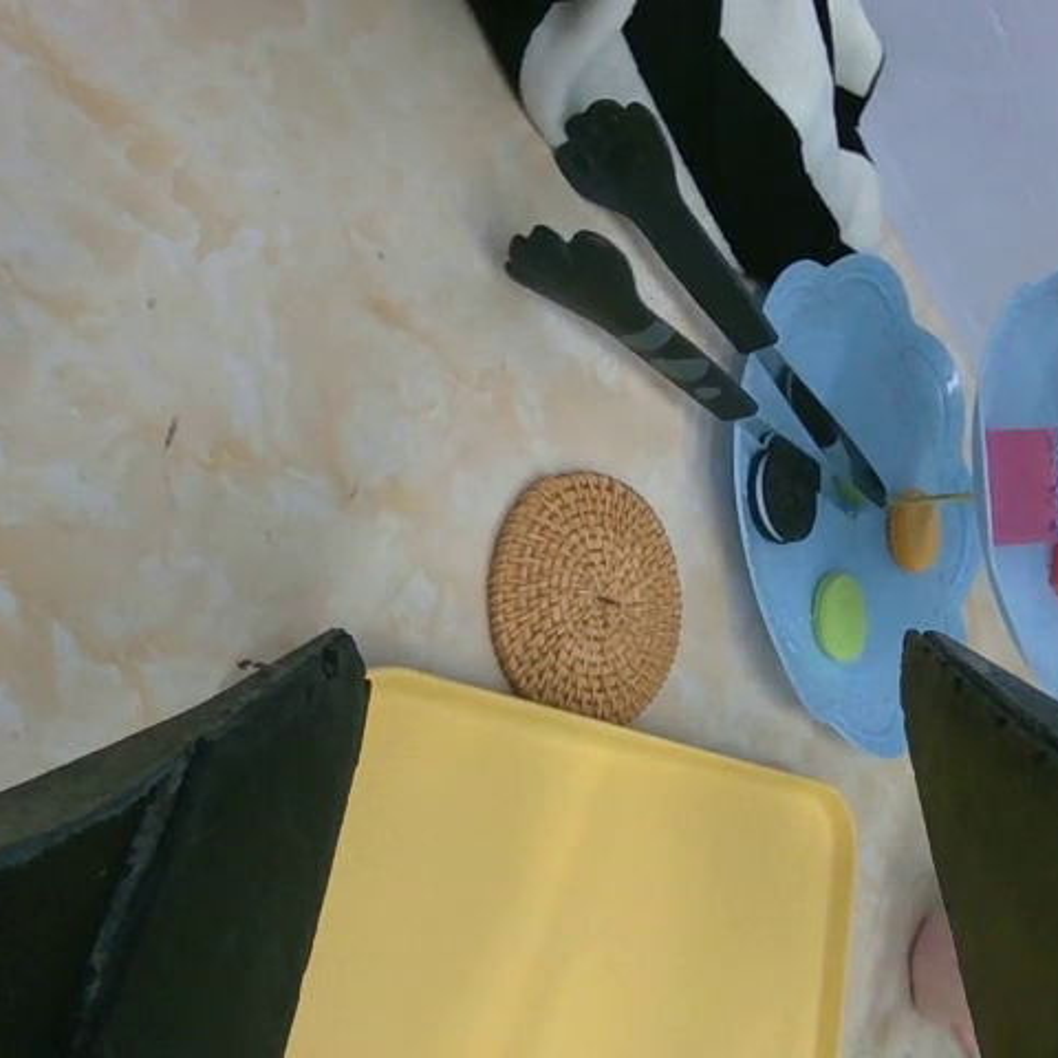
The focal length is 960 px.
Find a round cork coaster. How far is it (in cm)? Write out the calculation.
Pixel: (585, 574)
Endpoints: (558, 706), (614, 481)
Span in pixels = sqrt((614 - 558)^2 + (706 - 481)^2) = 232 px
True span: about 8.8 cm
Distance from the camera = focal length * true span / span in pixels = 960 * 8.8 / 232 = 36.4 cm
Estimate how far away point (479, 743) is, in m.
0.306
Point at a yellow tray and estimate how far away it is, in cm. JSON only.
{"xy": [591, 898], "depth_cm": 33.9}
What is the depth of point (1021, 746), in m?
0.102
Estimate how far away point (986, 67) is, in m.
0.530
